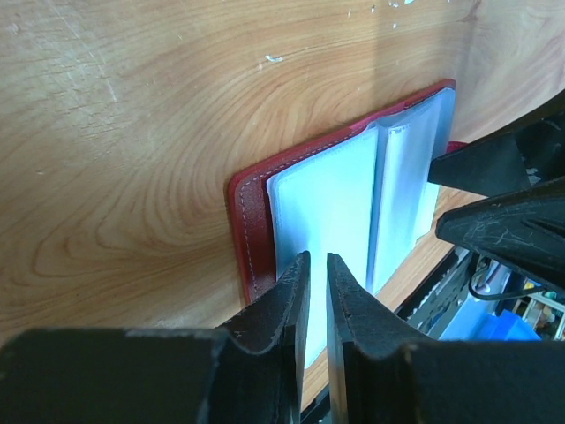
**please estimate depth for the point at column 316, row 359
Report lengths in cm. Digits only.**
21.3

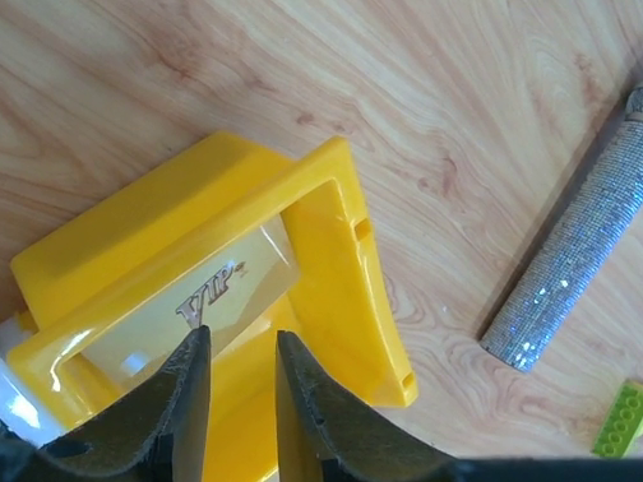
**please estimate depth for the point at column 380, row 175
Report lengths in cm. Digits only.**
30.5

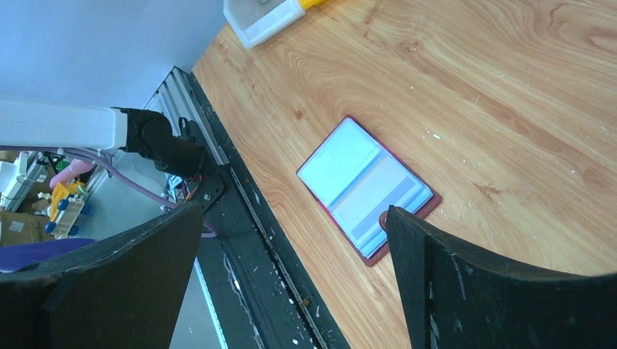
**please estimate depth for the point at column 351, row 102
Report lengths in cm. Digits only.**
40.3

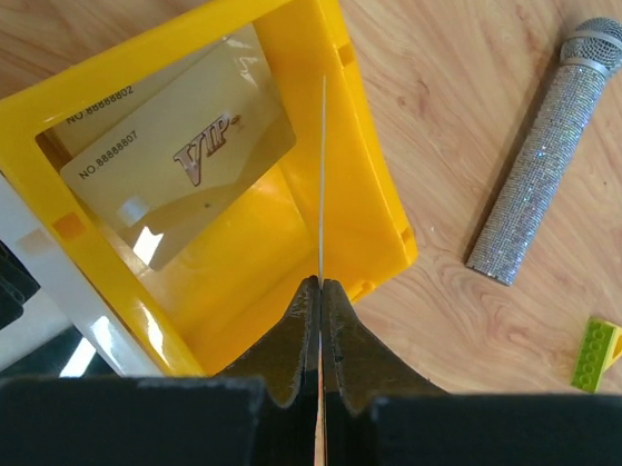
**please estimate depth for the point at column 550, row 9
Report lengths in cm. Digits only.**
38.2

